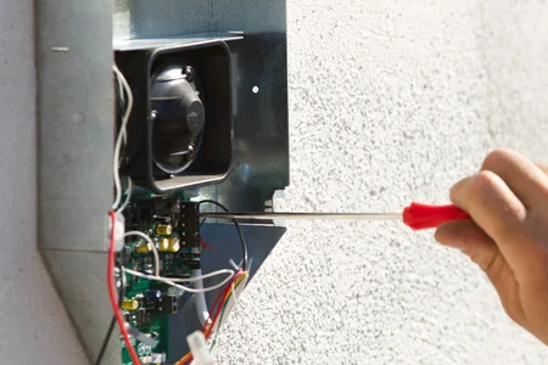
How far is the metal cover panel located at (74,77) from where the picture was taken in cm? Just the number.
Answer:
100.6
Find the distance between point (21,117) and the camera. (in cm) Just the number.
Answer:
102.8
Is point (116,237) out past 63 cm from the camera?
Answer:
yes
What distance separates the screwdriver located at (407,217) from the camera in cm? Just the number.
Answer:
106.7
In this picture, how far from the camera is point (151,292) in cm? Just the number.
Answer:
106.2
